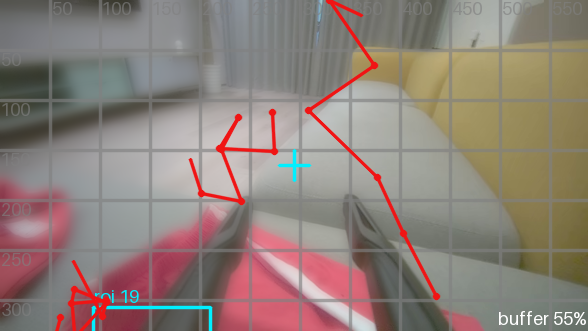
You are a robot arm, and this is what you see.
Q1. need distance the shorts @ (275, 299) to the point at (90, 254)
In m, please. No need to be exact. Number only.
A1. 0.2

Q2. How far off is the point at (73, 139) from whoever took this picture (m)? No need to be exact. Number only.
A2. 1.5

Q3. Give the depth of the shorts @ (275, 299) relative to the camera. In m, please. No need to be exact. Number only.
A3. 0.2

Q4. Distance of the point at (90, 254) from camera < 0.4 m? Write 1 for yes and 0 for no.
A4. 1

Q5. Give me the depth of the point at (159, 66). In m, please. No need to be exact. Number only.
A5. 2.1

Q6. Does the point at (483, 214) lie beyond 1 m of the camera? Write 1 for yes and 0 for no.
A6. 0

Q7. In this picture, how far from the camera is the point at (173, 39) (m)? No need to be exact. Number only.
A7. 2.6

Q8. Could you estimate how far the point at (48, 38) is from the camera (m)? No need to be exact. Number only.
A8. 1.5

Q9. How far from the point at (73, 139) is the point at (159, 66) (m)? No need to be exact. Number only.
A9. 1.0

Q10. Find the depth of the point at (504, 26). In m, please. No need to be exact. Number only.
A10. 1.2

